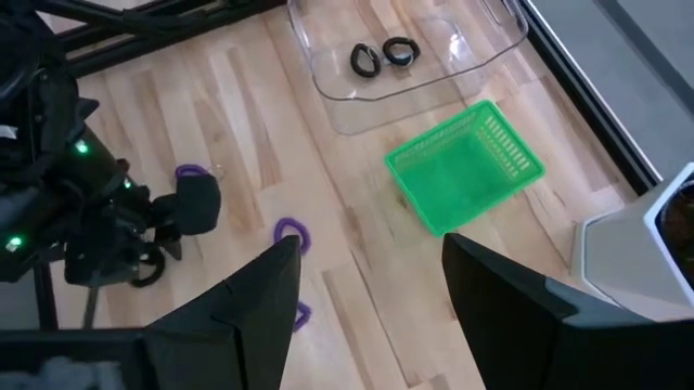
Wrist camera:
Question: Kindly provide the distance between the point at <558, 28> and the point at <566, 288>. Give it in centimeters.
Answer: I get 189.3 centimeters.

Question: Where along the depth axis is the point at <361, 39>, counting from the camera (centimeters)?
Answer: Depth: 53.2 centimeters.

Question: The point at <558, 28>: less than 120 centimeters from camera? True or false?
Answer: false

